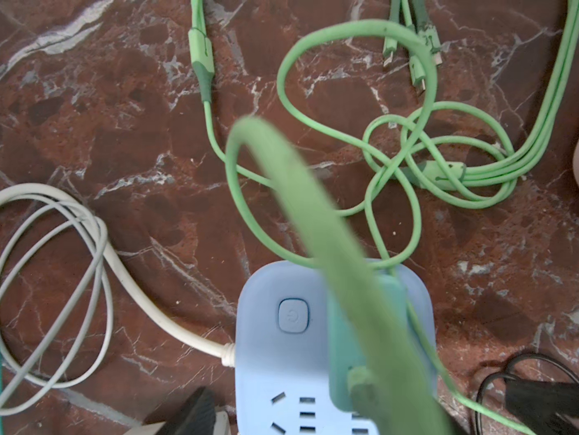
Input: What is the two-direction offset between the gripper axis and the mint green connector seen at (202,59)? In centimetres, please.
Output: 6.4 centimeters to the left; 10.7 centimeters up
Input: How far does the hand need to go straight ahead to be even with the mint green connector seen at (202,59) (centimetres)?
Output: approx. 13.7 centimeters
